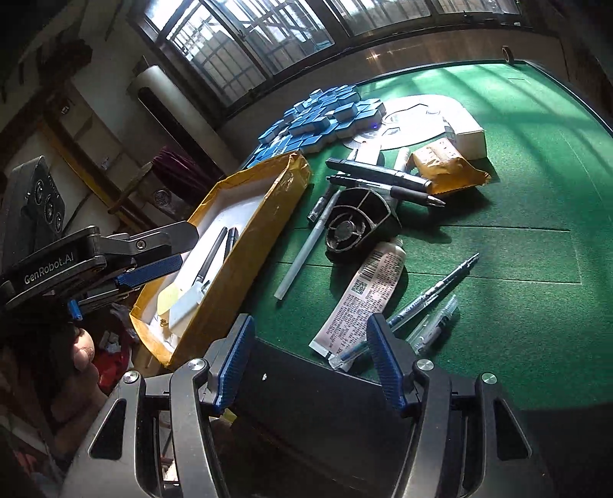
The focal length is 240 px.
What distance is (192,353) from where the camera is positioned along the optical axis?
185mm

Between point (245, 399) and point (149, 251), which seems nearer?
point (149, 251)

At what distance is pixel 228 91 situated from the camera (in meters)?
1.650

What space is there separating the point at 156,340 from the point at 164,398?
272 mm

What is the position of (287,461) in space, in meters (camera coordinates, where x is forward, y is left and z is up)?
(0.117, 0.015, -0.139)

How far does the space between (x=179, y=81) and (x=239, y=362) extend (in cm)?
228.8

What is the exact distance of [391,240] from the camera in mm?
173

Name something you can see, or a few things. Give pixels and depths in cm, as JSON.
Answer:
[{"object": "printed tube", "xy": [360, 299], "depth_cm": 16.6}]

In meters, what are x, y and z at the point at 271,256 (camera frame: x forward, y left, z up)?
(0.275, 0.043, 0.004)

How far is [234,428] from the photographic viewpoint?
0.499 ft

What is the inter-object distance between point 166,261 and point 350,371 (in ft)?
0.556

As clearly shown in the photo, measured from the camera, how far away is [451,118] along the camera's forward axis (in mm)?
201

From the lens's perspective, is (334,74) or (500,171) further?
(334,74)

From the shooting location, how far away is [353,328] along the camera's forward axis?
0.158m

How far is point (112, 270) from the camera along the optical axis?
0.295 ft

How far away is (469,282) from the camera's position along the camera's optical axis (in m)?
0.137

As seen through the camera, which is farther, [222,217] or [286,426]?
[222,217]

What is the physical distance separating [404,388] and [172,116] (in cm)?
201.9
